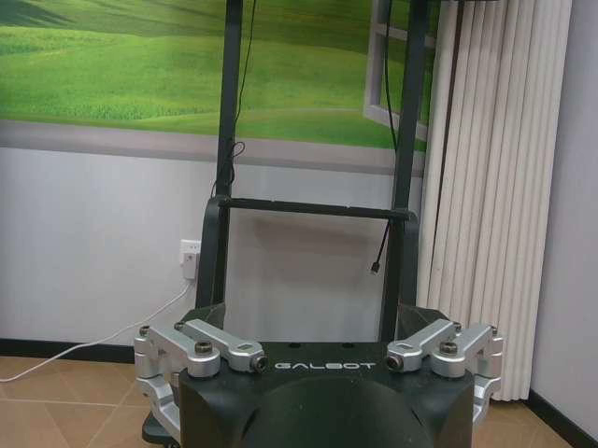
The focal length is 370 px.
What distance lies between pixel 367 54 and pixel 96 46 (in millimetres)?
847

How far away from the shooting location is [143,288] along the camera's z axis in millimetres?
1216

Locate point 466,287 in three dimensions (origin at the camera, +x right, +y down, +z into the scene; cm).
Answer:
(51.7, 18.0, 109.3)

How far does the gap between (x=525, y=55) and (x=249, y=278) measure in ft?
3.47

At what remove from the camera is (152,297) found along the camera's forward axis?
1.22 metres

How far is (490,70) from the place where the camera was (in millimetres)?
1033

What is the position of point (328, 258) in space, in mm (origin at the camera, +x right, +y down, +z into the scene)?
(114, 103, 1225)

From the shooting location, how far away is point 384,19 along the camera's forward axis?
1144mm

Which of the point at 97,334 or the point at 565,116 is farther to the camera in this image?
the point at 97,334

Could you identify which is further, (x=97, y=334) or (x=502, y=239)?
(x=97, y=334)

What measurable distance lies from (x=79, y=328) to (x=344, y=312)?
89.2 cm

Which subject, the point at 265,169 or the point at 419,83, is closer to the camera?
the point at 419,83

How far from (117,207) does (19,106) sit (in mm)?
429

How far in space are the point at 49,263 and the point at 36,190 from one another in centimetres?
24.0

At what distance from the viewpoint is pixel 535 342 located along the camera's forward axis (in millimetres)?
1131

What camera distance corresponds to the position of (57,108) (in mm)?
1144

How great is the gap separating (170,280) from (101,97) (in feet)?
2.04

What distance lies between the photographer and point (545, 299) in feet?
3.62

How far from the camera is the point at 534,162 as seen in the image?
1.05m

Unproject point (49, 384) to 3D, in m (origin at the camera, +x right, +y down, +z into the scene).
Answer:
(-0.726, 0.467, 1.081)

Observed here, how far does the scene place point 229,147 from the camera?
105.2 centimetres
